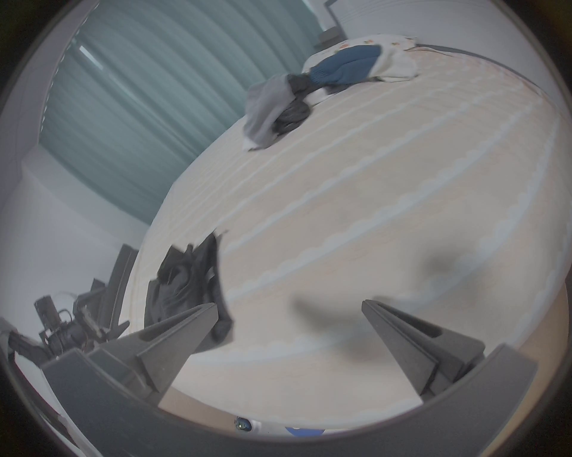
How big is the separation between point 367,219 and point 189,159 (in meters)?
1.829

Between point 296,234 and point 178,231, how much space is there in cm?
42.3

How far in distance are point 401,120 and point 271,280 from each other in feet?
0.946

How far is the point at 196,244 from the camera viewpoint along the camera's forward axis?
0.308 meters

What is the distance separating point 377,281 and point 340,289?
30 mm

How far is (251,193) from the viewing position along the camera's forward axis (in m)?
0.277

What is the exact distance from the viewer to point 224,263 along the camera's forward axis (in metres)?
0.225

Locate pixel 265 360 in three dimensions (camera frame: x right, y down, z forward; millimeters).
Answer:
(-20, 126, 121)

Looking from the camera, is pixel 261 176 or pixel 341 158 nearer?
pixel 341 158

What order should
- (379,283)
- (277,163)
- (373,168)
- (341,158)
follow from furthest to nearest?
1. (277,163)
2. (341,158)
3. (373,168)
4. (379,283)

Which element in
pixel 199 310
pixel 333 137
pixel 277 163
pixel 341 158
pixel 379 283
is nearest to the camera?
pixel 199 310

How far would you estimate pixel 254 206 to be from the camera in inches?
9.90

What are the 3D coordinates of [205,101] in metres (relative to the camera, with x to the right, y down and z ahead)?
(-0.711, -1.128, 1.018)

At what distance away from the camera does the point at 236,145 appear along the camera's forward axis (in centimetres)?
53.6

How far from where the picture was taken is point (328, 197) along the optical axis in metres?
0.177

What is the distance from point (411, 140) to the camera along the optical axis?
0.146 m

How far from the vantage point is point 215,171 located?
1.645ft

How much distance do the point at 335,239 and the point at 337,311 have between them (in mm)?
67

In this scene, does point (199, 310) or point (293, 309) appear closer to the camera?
point (199, 310)

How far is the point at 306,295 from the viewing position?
0.445 ft

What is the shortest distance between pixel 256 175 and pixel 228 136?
69.2 centimetres

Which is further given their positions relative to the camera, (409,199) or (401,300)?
(409,199)

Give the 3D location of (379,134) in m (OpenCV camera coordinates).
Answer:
(0.134, -0.136, 0.179)
